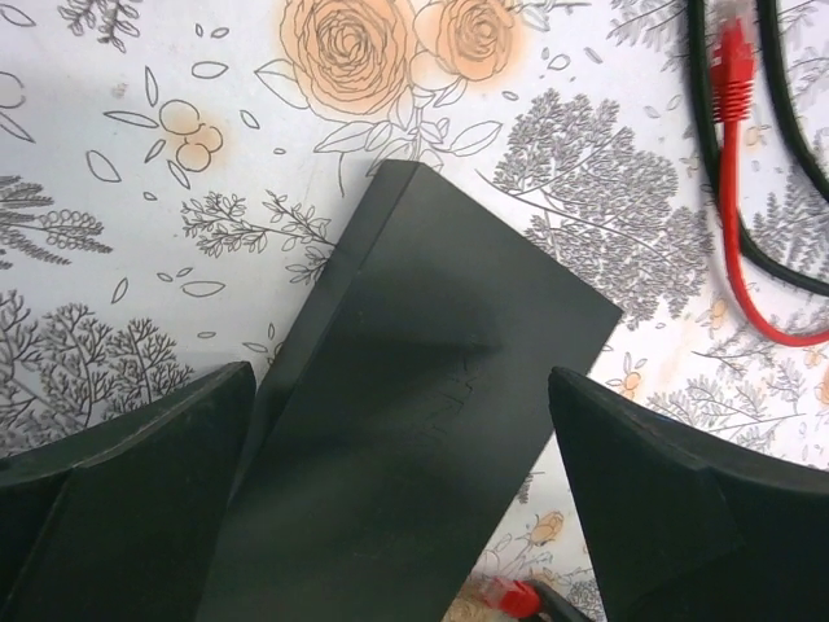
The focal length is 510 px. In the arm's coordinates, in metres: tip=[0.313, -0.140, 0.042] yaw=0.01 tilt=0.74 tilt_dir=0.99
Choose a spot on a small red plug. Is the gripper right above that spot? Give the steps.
Small red plug: pixel (516, 599)
Going straight down, the gripper lands at: (399, 377)
Offset right in the image ≈ 0.064 m
Offset up in the image ≈ -0.123 m
Image right, in the arm's axes = (cos(yaw), sin(yaw)) = (cos(0.01), sin(0.01)) = (1.000, 0.010)
Image up, in the arm's axes = (-sin(yaw), cos(yaw)) = (-0.010, 1.000)
Move = offset right × image right + offset up × image up = 0.064 × (1.000, 0.010) + (-0.123) × (-0.010, 1.000) = (0.065, -0.122) m
New position = tip + move = (0.313, -0.140) + (0.065, -0.122) = (0.378, -0.262) m
Length of the move = √(0.065² + (-0.122)²) = 0.138 m
Lined up (within 0.02 m)? 0.138 ≥ 0.02, so no
